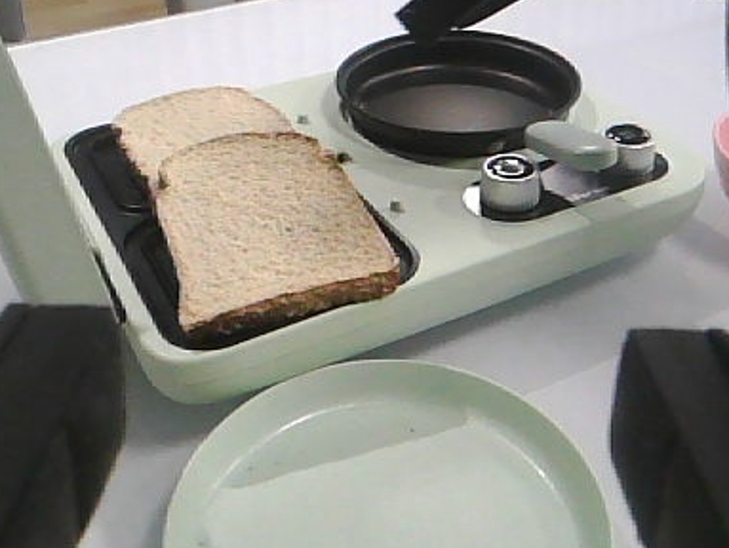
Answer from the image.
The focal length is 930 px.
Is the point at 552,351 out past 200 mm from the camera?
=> Yes.
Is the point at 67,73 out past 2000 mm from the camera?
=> No.
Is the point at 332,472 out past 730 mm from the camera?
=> No.
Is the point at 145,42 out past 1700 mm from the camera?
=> No.
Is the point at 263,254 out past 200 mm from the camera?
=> Yes.
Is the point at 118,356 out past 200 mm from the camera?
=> No.
